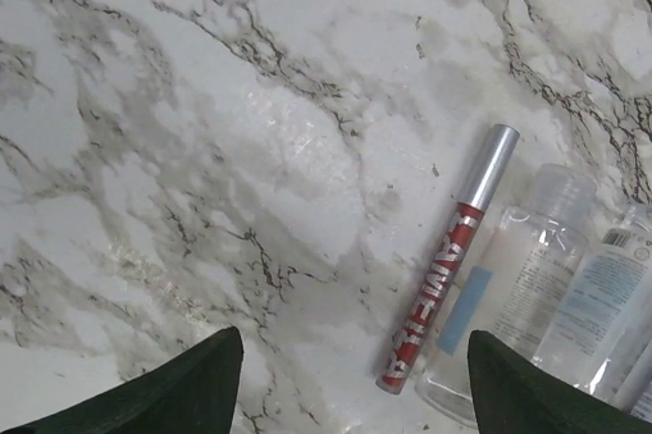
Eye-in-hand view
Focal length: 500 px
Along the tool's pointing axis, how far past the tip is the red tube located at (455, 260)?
7.2 centimetres
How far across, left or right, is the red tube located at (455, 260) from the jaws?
4.3 centimetres right
